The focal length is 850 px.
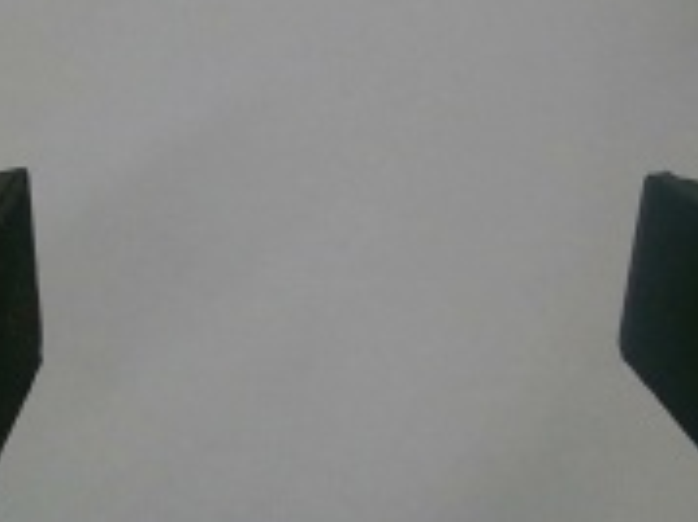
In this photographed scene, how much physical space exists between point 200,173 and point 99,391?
0.06 metres

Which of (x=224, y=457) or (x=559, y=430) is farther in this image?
(x=559, y=430)

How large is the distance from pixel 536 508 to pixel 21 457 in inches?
4.75

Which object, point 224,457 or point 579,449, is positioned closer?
point 224,457

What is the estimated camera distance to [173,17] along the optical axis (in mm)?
235

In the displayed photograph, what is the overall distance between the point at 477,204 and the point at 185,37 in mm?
95

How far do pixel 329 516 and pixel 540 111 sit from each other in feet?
0.45

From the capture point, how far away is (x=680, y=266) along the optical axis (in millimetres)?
98

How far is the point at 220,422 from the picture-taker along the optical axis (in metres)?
0.20

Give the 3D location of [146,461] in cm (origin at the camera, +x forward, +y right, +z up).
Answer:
(18.7, -4.6, -4.5)

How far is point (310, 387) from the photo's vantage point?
0.21 metres

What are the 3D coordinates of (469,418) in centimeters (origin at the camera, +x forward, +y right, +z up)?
(21.6, 2.9, -3.9)

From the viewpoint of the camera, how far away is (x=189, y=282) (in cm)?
20.6

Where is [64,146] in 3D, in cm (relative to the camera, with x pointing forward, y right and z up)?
(21.0, -7.4, 3.0)

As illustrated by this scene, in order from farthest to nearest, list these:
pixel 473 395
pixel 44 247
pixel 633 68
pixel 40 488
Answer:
pixel 633 68, pixel 473 395, pixel 44 247, pixel 40 488

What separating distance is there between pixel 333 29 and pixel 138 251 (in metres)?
0.09

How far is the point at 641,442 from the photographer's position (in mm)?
228

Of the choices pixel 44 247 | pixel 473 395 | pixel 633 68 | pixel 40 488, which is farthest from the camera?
pixel 633 68

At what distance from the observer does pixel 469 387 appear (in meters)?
0.22

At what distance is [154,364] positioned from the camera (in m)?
0.20

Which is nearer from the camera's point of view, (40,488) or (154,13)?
(40,488)

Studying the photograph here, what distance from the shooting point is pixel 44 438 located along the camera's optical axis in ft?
0.60
